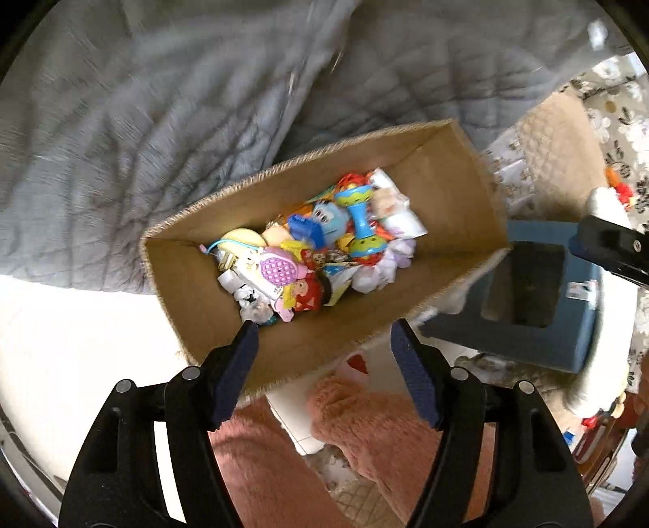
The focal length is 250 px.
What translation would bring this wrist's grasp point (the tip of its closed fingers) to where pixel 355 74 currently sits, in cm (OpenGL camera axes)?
(2.3, 18.7, -2.7)

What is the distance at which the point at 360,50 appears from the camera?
0.127 m

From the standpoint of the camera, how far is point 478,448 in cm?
3.9

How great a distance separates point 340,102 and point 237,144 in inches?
3.99

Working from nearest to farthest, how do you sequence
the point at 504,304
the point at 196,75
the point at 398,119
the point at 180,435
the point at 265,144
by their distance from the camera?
the point at 180,435 → the point at 196,75 → the point at 265,144 → the point at 398,119 → the point at 504,304

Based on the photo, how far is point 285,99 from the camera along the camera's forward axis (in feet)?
0.492

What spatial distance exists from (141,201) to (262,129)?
0.131 m

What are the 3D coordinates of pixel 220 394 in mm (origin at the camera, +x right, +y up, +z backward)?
(-34, -42, -67)

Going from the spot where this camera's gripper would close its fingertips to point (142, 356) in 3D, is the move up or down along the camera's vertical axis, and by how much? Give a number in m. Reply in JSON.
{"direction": "down", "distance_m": 0.224}

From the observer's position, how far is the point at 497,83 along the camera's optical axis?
18.1 centimetres

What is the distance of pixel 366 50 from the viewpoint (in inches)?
5.07

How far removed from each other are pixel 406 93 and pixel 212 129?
0.194 m

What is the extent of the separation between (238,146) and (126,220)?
0.449ft

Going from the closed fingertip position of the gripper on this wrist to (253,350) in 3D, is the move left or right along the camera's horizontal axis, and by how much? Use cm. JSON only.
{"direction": "left", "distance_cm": 3.3}

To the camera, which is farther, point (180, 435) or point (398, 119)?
point (398, 119)

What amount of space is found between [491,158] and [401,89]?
672 millimetres

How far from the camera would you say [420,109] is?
24.8cm

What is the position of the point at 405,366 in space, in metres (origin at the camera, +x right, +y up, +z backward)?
(0.030, -0.039, -0.088)

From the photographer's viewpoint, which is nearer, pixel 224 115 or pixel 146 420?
pixel 146 420

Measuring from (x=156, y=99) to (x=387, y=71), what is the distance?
0.585 ft

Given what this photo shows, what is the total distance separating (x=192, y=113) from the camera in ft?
0.404

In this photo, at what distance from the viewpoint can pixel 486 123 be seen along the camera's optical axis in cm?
24.6

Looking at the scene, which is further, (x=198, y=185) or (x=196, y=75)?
(x=198, y=185)

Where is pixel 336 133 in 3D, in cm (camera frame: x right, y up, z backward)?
(1.0, 14.7, -25.3)

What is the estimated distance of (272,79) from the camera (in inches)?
4.90

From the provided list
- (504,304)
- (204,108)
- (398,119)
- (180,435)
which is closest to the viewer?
(180,435)

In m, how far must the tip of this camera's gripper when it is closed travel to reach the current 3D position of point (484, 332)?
0.530
